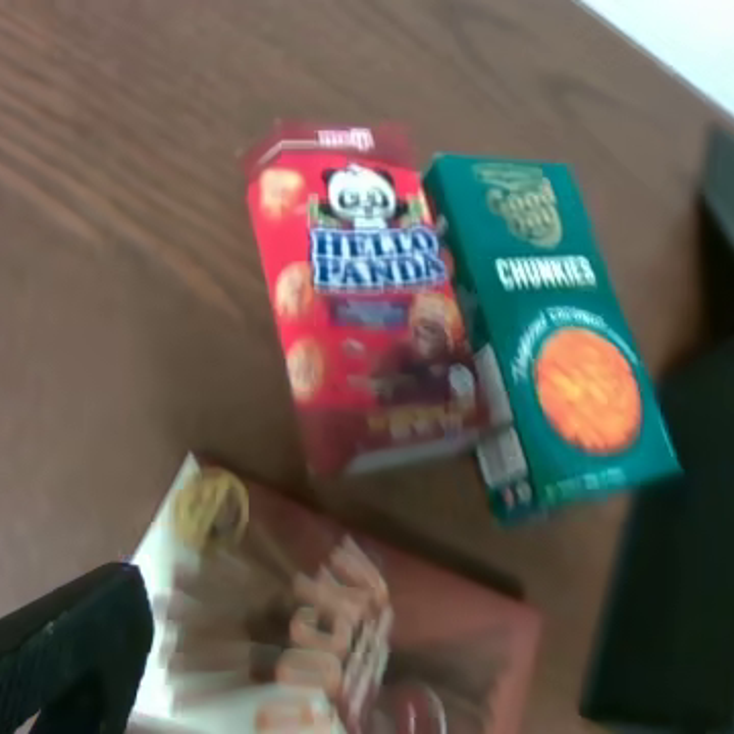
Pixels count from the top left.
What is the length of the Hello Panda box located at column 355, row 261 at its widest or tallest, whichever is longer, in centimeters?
14.2 cm
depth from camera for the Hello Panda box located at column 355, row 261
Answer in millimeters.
258 mm
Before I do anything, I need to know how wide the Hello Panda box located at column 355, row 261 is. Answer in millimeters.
73 mm
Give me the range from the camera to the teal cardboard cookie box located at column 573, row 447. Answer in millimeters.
273 mm
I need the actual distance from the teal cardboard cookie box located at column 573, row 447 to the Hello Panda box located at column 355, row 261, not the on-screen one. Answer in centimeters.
11.6 cm
